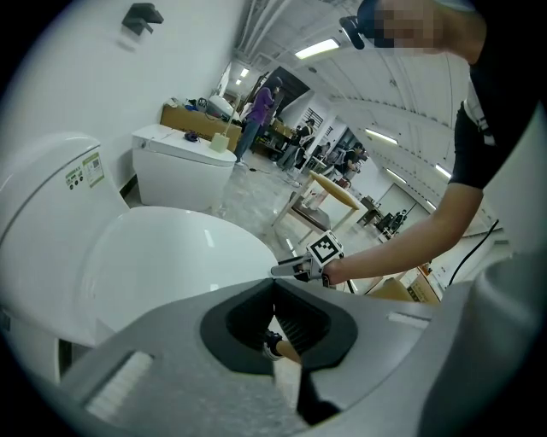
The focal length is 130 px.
- Check if point column 209, row 159 is closer to camera than point column 293, row 171. Write 1 for yes and 0 for no.
= 1
- Out of point column 315, row 185 and point column 298, row 175, which is closer in?
= point column 315, row 185
- Guess how far point column 295, row 169 is from the lens. Report lengths in m. No need to be exact. Just the number.
= 4.1
- Give the depth of point column 226, row 106 relative to the camera. Report lengths in m. No need to be exact. Just the number.
= 1.1
- Is point column 309, row 155 nearer than 3 m to the camera or not? Write 1 for yes and 0 for no.
= 0
- Give an estimate of the distance between point column 298, row 175 and point column 295, row 169. Report lengths in m. No need to be exact. Just the number.
= 0.3
- What distance is there between point column 315, row 185 and point column 309, row 155? Report lengths in m. No need to be exact. Just the number.
= 3.8
